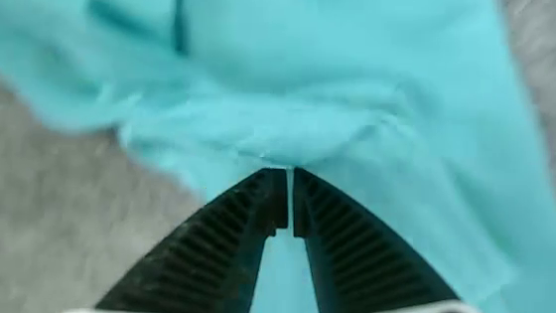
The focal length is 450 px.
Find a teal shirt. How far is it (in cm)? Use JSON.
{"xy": [328, 36], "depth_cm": 13.3}
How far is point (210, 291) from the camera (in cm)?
8.4
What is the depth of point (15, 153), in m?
0.155
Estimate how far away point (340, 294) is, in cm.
8.7
